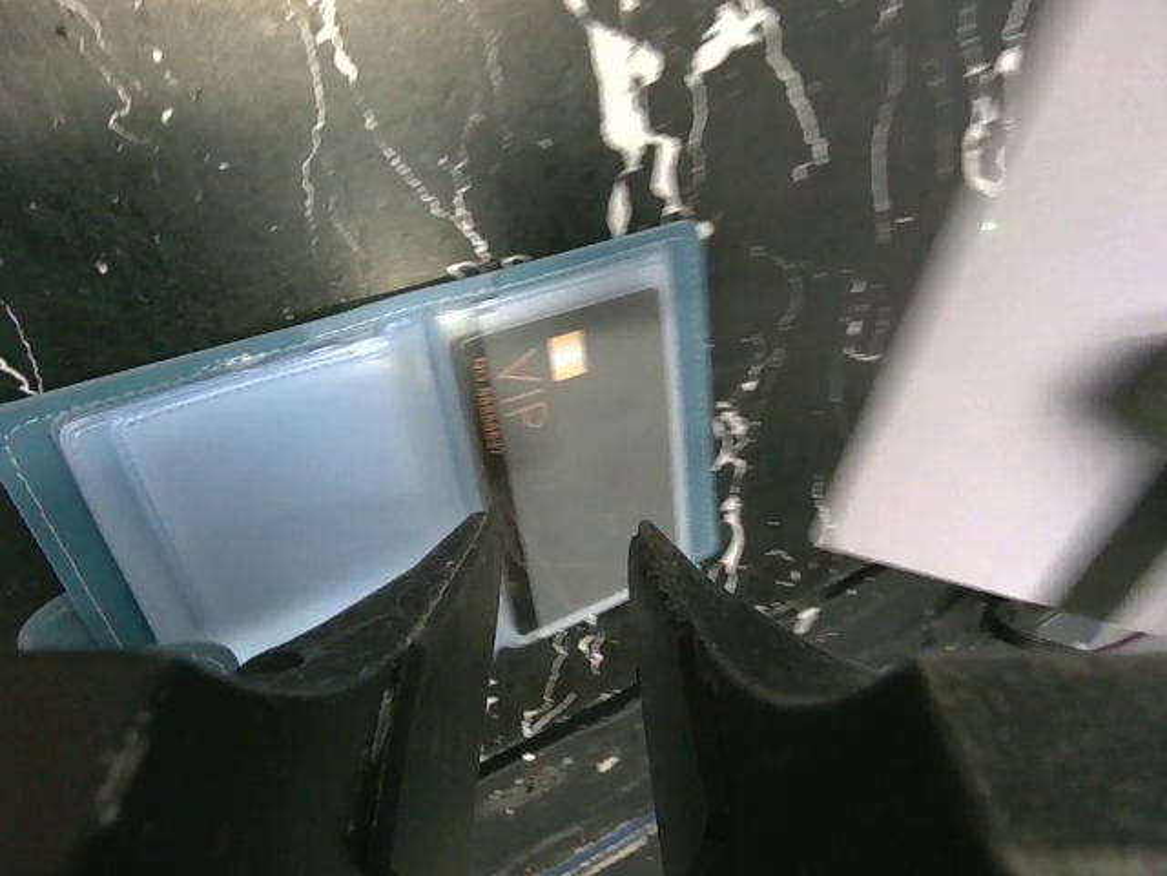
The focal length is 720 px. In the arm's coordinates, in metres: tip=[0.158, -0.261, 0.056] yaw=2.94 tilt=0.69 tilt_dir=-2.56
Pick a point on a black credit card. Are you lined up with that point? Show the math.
Black credit card: pixel (566, 391)
Where the gripper would land if lowered straight down: (504, 481)
Gap right in the picture: about 0.016 m
Gap up in the picture: about 0.020 m
Picture right, in the arm's axes = (cos(yaw), sin(yaw)) = (cos(2.94), sin(2.94)) = (-0.980, 0.200)
Picture up, in the arm's axes = (-sin(yaw), cos(yaw)) = (-0.200, -0.980)
Move = gap right * picture right + gap up * picture up = 0.016 * (-0.980, 0.200) + 0.020 * (-0.200, -0.980) = (-0.020, -0.016) m
Goal = tip + move = (0.158, -0.261) + (-0.020, -0.016) = (0.138, -0.277) m
Distance to move = sqrt((-0.020)^2 + (-0.016)^2) = 0.026 m
Lined up (within 0.02 m)? 0.026 >= 0.02, so no
